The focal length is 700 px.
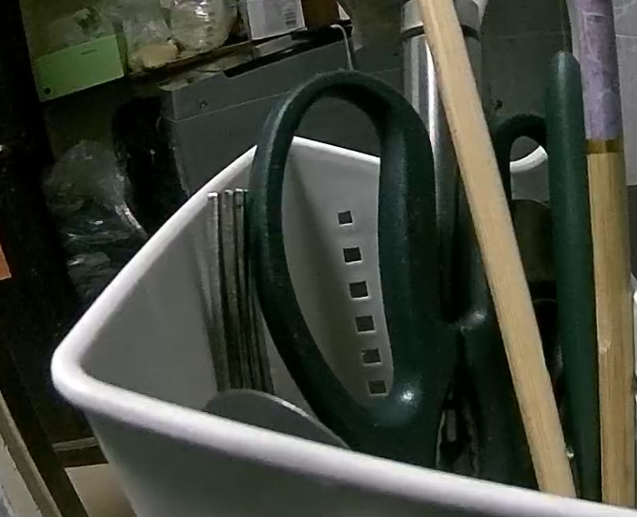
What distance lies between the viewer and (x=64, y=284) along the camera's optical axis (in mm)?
1640

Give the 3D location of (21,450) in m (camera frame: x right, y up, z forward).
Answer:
(-0.443, -0.253, 0.929)

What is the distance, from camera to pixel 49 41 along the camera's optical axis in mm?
1887

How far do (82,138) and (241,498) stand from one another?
202.0cm

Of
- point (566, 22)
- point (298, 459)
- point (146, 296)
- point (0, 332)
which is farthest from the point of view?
point (0, 332)

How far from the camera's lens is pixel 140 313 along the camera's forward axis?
0.10 meters

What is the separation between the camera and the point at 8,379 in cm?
95.2

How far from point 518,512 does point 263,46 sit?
194.0 centimetres

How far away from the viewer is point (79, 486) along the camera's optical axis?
5.400ft

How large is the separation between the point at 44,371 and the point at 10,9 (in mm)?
967

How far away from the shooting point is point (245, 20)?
1.95m

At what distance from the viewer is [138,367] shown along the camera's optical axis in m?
0.09

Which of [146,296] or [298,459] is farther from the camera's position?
[146,296]

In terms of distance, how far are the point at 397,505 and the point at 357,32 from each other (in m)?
0.78

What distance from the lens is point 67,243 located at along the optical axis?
1688 mm

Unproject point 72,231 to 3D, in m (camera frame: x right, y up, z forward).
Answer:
(-0.626, 0.086, 1.708)

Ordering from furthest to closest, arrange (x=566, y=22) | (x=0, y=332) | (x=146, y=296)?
(x=0, y=332), (x=566, y=22), (x=146, y=296)

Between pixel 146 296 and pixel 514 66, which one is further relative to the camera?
pixel 514 66

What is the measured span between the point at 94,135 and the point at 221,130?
0.91 meters

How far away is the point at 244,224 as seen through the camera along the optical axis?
0.13m

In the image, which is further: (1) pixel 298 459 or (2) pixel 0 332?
(2) pixel 0 332

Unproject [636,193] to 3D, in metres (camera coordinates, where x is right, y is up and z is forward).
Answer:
(0.302, 0.071, 0.628)

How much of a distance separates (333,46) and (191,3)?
948mm
